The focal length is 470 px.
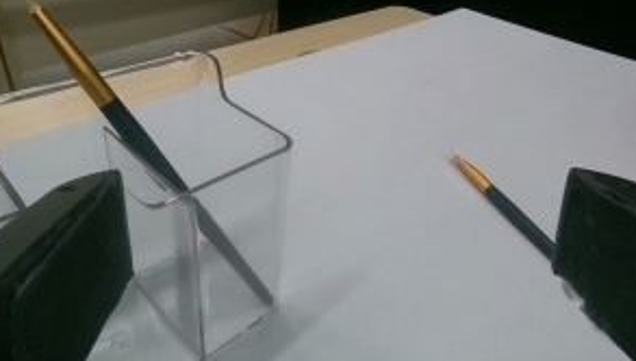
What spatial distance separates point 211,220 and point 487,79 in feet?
1.20

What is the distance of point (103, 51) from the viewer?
143.2 centimetres

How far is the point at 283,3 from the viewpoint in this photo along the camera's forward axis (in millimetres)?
1440

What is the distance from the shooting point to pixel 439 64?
1.500ft

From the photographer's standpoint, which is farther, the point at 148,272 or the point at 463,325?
the point at 463,325

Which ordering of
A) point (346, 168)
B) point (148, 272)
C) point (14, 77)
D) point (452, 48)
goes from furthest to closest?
point (14, 77)
point (452, 48)
point (346, 168)
point (148, 272)

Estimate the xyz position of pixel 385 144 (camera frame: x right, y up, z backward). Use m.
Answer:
(0.046, 0.025, -0.327)

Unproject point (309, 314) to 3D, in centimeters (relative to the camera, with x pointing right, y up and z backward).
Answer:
(-0.4, -5.8, -20.7)

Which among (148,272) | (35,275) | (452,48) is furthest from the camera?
(452,48)

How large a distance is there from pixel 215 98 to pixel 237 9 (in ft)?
5.71

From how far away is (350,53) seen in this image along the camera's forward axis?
0.46 metres

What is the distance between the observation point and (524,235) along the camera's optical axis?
0.26 metres

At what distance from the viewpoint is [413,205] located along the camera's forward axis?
0.904 feet

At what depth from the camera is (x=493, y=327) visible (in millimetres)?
212

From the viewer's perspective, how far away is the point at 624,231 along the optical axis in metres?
0.08

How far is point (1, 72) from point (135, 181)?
4.480ft

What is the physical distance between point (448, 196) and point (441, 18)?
37.2 centimetres

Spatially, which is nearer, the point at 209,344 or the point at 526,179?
the point at 209,344

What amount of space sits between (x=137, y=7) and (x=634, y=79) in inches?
55.22

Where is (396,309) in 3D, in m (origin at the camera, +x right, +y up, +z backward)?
(0.034, -0.057, -0.214)

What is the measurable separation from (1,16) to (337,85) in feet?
3.92

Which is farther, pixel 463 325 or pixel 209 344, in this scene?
pixel 463 325

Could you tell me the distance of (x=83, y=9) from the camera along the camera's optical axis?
1.32 meters
